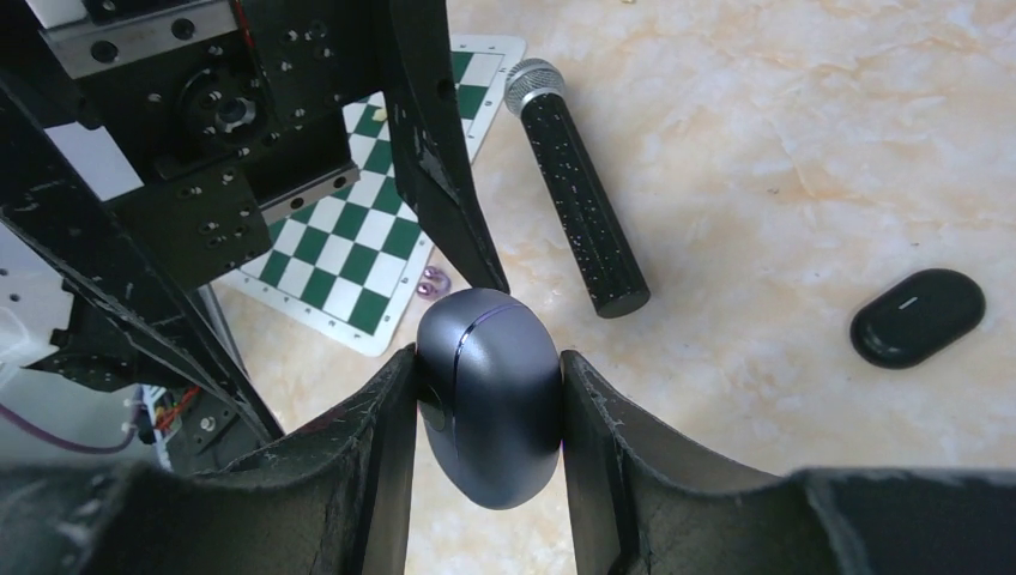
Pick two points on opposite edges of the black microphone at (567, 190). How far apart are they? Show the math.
Physical span ≈ 3.7 cm
Endpoints: (551, 197), (598, 178)
Apparent span = √((598 - 551)² + (197 - 178)²) = 51 px
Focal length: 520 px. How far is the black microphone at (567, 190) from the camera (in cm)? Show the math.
Depth = focal length × physical span / apparent span = 520 × 3.7 / 51 = 37.7 cm
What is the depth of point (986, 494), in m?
0.03
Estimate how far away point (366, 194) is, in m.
0.52
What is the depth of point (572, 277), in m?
0.40
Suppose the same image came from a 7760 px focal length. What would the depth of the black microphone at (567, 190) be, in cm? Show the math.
Depth = focal length × physical span / apparent span = 7760 × 3.7 / 51 = 563.0 cm
